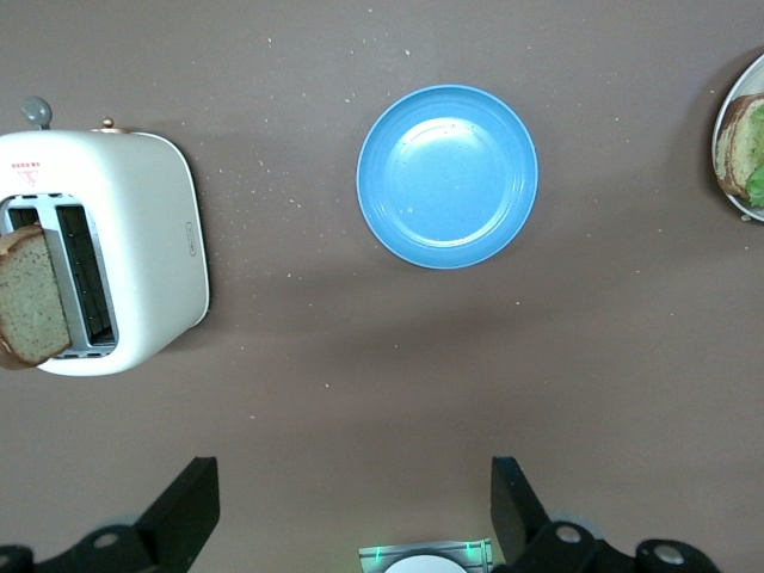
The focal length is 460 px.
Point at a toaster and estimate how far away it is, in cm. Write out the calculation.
Pixel: (108, 190)
Edge pixels: (85, 130), (121, 371)
Size in pixels = sqrt((121 - 85)^2 + (371 - 130)^2) = 244 px
True size ≈ 21.9 cm
Distance = focal length * true size / size in pixels = 460 * 21.9 / 244 = 41.3 cm
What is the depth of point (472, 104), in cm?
49.4
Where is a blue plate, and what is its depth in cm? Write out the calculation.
Pixel: (447, 182)
Edge pixels: (447, 85), (447, 267)
Size in pixels = 267 - 85 = 182 px
True size ≈ 19.8 cm
Distance = focal length * true size / size in pixels = 460 * 19.8 / 182 = 50.0 cm
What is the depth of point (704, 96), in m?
0.50
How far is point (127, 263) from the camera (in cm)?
40.6
